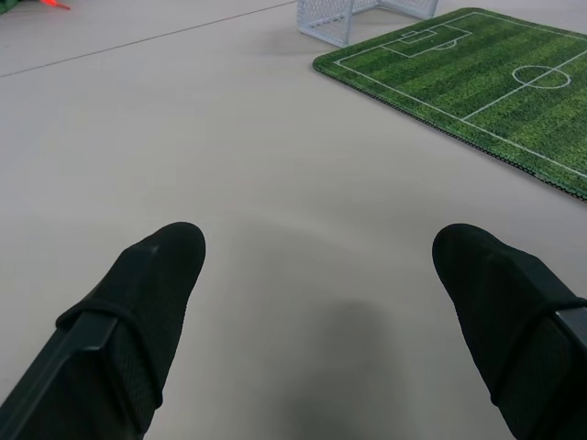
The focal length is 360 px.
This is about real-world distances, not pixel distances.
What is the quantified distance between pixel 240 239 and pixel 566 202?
0.136m

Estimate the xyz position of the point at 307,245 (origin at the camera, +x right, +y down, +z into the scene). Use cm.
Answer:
(0.6, 0.9, 13.9)

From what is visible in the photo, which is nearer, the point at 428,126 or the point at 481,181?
the point at 481,181

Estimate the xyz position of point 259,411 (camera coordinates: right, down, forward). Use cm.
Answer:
(-0.9, 5.2, 9.8)

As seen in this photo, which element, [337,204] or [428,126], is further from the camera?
[428,126]

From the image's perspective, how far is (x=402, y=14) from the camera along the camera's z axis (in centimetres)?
34.0

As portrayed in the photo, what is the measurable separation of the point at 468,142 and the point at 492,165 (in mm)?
21

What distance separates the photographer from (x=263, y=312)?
11.9 centimetres

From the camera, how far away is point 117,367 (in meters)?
0.061

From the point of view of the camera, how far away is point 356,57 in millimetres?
268

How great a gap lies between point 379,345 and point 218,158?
0.120 metres

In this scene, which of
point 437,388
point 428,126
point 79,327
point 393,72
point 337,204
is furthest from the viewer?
point 393,72

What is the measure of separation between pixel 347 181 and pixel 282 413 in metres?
0.102

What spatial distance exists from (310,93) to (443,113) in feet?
0.267

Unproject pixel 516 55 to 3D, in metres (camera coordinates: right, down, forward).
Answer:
(0.161, -0.120, 0.257)

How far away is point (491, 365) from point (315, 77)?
0.218m

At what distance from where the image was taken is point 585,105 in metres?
0.202

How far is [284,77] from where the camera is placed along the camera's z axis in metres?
0.250

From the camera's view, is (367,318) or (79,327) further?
(367,318)

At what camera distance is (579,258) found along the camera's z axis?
0.130 meters

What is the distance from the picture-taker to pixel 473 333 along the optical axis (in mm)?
83

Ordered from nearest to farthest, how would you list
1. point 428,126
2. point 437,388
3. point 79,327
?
point 79,327
point 437,388
point 428,126

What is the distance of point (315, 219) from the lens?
149mm
